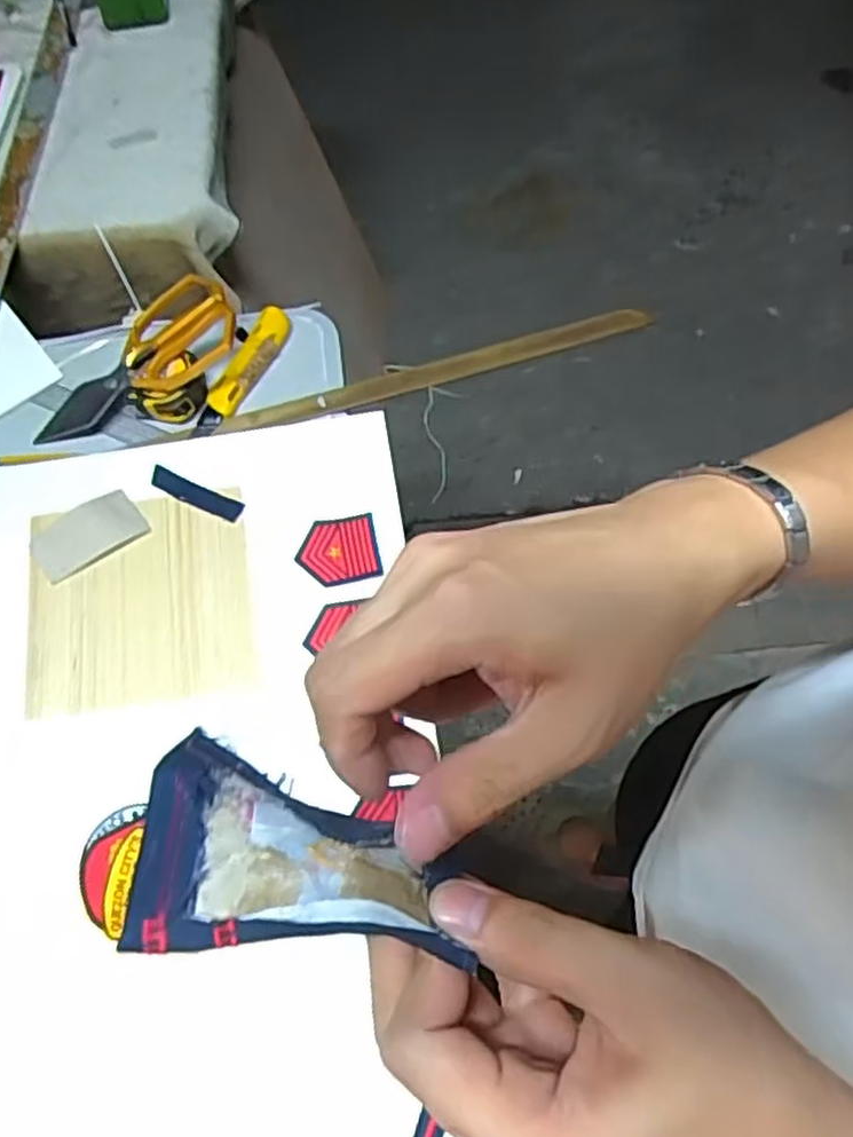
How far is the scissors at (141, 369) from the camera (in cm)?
77.7
